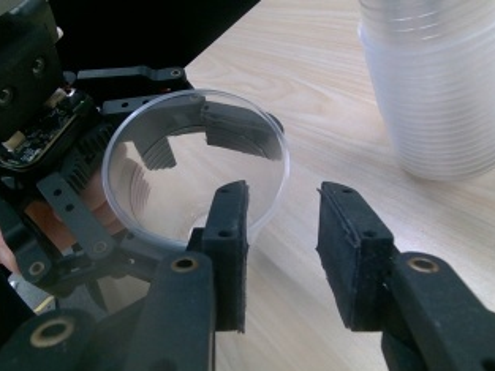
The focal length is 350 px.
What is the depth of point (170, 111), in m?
0.153
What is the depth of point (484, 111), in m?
0.166
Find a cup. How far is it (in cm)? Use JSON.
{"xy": [174, 131], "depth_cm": 16.2}
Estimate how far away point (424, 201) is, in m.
0.204
